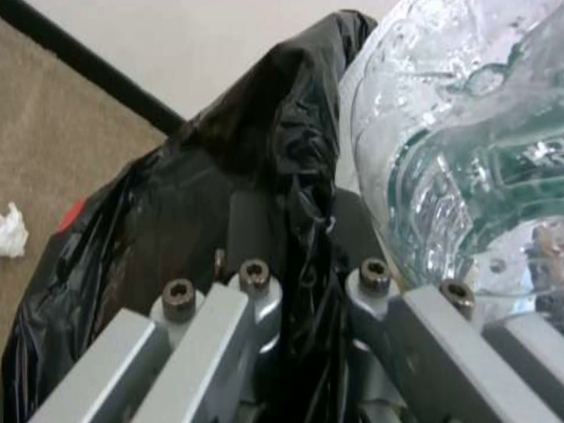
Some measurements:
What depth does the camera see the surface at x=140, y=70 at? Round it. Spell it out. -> thirty inches
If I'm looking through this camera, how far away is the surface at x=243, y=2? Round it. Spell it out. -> twenty-nine inches
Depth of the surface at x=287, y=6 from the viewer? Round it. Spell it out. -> twenty-nine inches
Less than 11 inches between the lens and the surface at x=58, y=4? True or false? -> false
